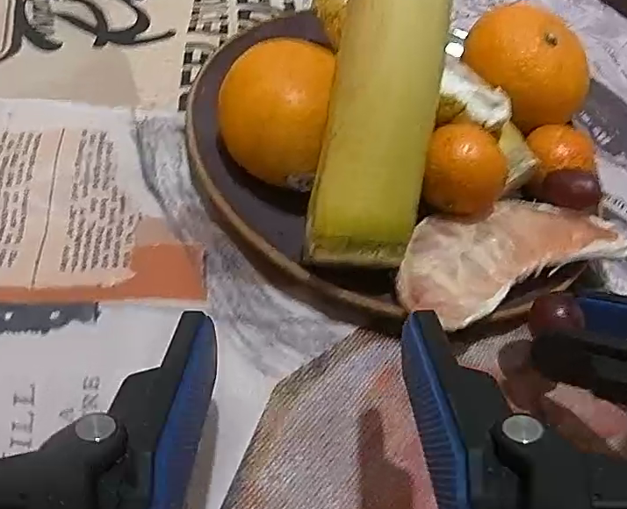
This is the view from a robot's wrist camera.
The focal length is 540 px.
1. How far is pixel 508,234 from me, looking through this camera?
18.9 cm
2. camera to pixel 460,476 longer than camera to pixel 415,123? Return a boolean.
False
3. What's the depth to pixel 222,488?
14.8 cm
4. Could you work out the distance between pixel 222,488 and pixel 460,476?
9.3 cm
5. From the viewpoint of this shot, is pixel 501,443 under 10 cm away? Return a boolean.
True
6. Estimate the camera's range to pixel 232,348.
17.6 cm
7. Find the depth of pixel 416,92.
16.4 cm
